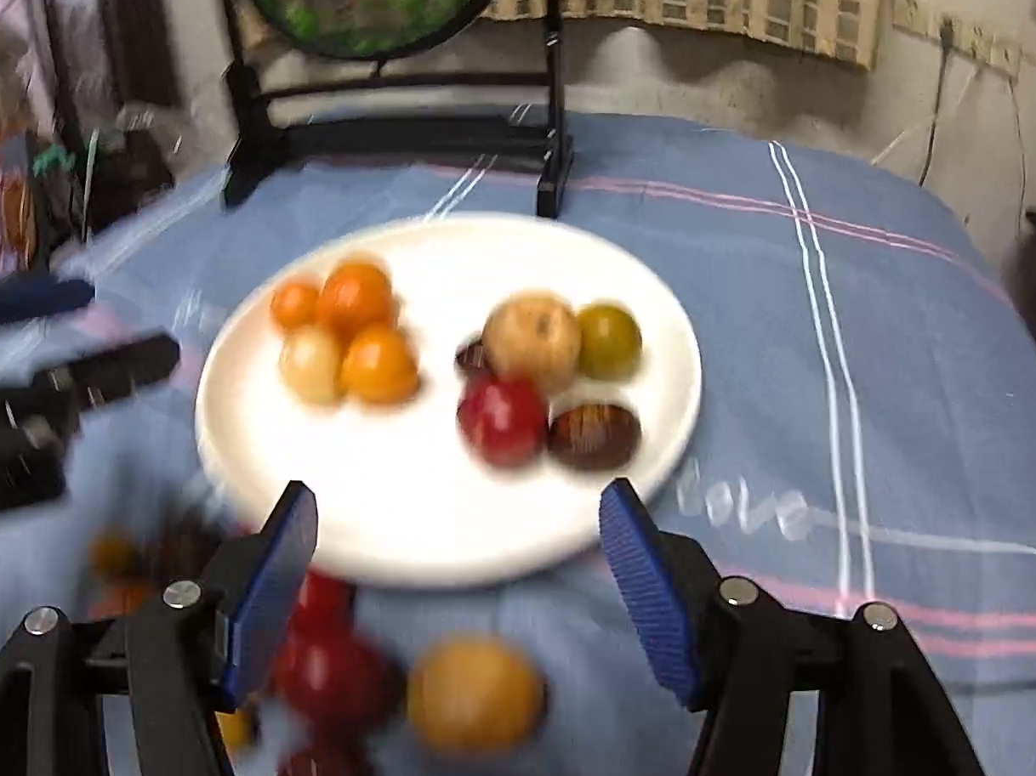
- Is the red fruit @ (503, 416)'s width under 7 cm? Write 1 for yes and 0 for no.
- 1
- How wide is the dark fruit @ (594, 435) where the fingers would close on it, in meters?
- It measures about 0.039 m.
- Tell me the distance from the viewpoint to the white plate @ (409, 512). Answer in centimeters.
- 21.9 cm from the camera.
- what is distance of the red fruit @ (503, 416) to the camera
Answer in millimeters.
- Roughly 210 mm from the viewpoint.
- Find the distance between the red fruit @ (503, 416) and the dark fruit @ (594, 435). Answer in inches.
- Roughly 1.5 in.
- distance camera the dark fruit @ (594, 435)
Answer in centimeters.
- The depth is 20.9 cm.
